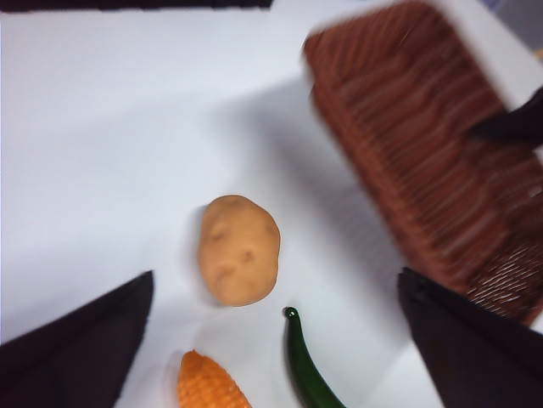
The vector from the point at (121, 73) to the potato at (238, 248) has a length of 0.250 meters.
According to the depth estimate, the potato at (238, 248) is 0.279 meters from the camera.
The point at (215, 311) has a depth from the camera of 0.318 meters.
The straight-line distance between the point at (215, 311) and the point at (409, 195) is 0.212 meters.
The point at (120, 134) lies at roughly 0.369 meters from the camera.
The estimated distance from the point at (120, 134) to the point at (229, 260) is 0.183 meters.
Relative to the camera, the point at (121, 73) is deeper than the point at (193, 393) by 0.162 meters.
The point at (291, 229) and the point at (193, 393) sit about 0.179 meters from each other.
